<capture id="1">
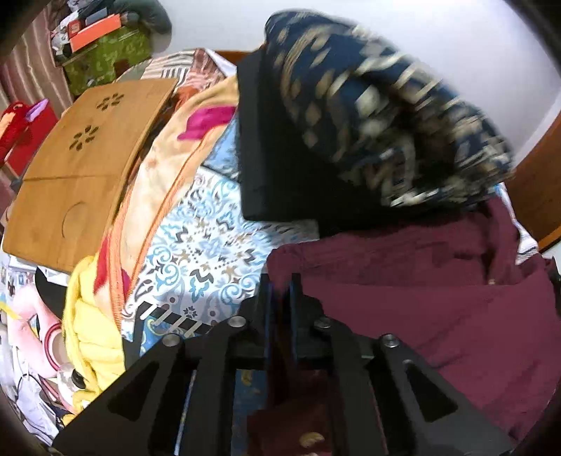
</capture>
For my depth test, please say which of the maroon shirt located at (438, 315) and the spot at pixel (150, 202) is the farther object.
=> The more distant is the spot at pixel (150, 202).
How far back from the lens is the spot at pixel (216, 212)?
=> The depth is 6.7 inches.
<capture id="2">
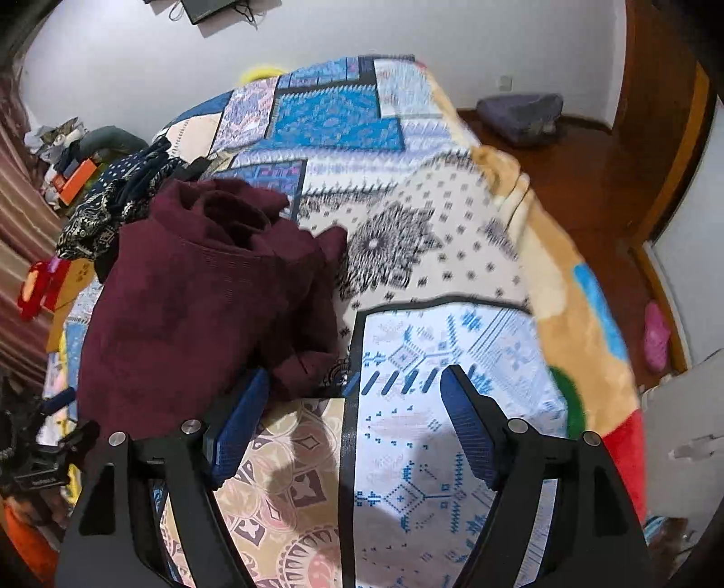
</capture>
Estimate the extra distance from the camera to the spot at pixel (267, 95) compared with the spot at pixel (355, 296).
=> The spot at pixel (267, 95) is 11.9 inches farther back.
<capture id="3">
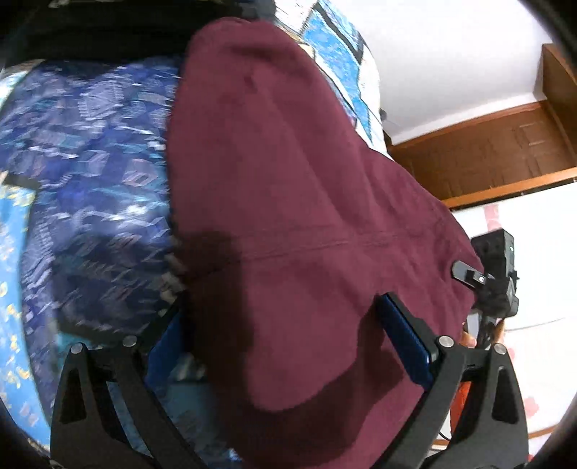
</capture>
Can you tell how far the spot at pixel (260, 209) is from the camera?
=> 3.7 inches, roughly.
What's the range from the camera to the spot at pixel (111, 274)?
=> Approximately 3.0 inches.
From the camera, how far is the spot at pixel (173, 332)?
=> Roughly 3.0 inches from the viewpoint.
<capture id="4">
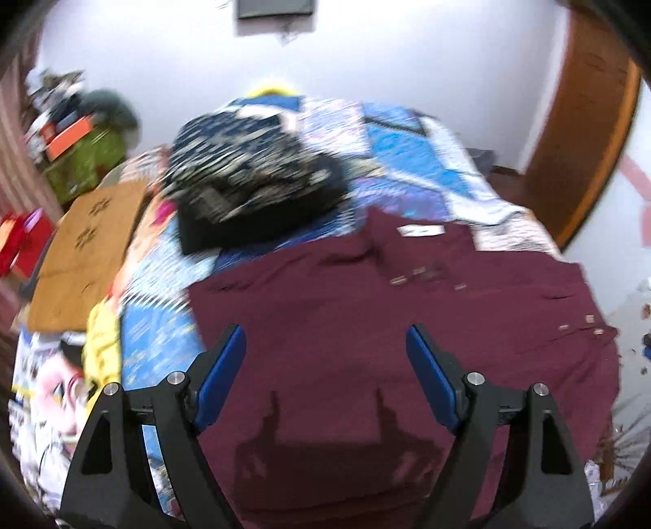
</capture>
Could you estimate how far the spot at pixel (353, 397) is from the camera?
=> Somewhere near 7.4 inches.
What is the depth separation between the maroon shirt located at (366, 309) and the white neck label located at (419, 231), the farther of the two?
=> It's 3.3 inches deeper.
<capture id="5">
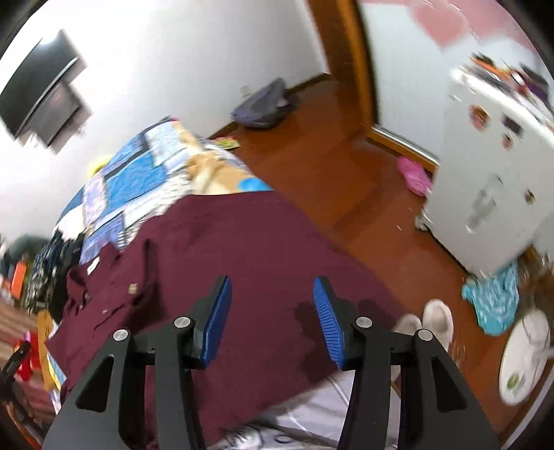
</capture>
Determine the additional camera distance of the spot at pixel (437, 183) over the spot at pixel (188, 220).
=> 8.5 inches farther.
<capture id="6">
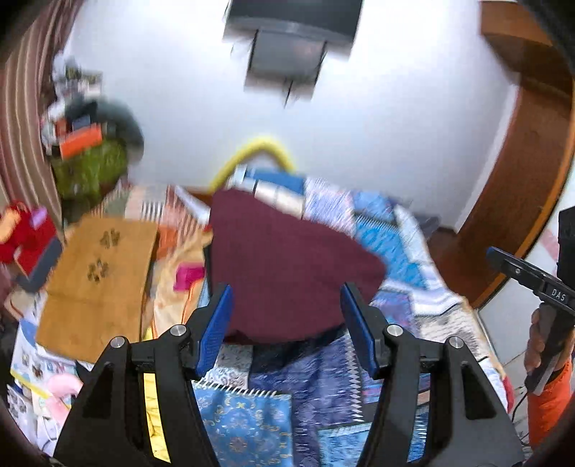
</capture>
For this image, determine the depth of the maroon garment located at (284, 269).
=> Approximately 12.1 inches.
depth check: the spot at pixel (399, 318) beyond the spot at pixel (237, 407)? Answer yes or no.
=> yes
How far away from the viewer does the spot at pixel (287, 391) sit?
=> Around 12.1 inches.
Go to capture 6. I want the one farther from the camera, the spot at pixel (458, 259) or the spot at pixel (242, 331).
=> The spot at pixel (458, 259) is more distant.
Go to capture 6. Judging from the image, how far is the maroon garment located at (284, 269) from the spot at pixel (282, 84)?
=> Somewhere around 47.2 inches.
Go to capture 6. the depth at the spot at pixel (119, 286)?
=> Depth: 17.3 inches.
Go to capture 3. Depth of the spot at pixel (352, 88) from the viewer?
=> About 16.2 inches.
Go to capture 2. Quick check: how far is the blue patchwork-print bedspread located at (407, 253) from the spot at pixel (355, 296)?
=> roughly 1.9 inches
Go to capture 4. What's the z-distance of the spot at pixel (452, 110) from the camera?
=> Around 51.2 inches.
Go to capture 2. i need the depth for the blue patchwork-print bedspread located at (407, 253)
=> Close to 7.5 inches.
